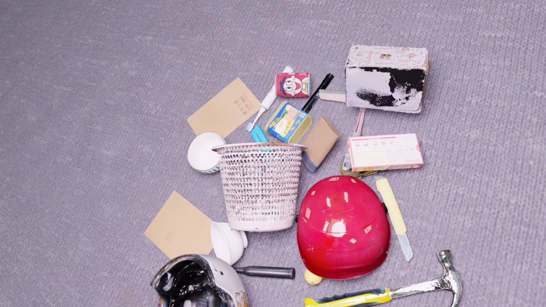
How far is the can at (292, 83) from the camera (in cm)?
106.3
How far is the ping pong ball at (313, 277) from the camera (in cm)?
87.4
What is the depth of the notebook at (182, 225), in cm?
105.4
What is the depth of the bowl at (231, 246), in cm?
95.5
